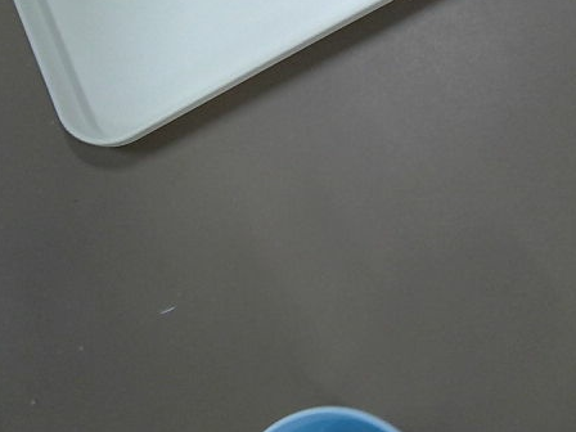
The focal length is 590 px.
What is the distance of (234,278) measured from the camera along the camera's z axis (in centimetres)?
31.3

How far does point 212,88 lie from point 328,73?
0.07 meters

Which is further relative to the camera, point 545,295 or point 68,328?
point 68,328

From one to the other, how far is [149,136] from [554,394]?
9.87 inches

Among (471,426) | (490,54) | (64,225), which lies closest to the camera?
(471,426)

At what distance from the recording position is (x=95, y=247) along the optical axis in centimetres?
33.4

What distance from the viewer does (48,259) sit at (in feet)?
1.11

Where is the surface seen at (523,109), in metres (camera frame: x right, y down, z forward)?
(0.121, -0.054, 0.306)

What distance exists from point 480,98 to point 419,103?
3.1 centimetres

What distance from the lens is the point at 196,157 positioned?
1.101ft

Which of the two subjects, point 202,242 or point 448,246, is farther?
point 202,242

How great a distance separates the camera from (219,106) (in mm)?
341

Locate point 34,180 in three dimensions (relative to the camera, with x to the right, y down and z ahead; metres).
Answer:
(-0.148, -0.020, 0.352)

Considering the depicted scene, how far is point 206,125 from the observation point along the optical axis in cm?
33.9

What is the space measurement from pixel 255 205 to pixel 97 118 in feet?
0.36

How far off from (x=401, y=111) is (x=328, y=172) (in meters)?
0.05

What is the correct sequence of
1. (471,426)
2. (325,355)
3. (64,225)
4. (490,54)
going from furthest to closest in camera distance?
(64,225), (490,54), (325,355), (471,426)

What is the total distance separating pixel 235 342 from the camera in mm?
304

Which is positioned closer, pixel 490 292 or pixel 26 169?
pixel 490 292

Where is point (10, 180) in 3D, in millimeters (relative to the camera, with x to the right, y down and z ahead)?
(-163, -21, 355)

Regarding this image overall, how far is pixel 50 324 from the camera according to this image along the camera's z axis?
0.33m

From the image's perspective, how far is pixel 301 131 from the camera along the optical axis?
0.33m

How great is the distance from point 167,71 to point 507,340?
0.24m
